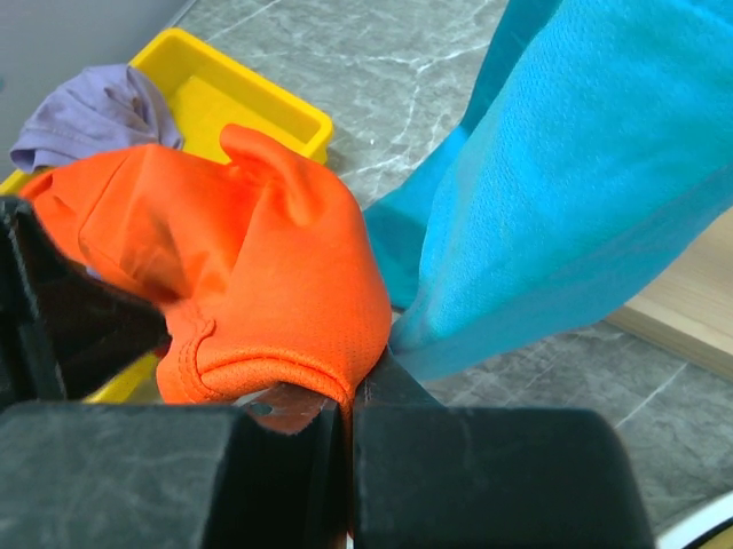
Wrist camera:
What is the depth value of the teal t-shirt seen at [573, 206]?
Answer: 4.1 inches
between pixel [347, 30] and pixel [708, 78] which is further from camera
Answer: pixel [347, 30]
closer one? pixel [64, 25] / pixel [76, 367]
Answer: pixel [76, 367]
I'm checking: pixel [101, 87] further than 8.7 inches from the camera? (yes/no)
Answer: yes
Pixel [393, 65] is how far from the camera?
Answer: 21.6 inches
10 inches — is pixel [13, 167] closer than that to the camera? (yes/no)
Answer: no
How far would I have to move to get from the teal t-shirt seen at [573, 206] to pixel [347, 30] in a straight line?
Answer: 22.0 inches
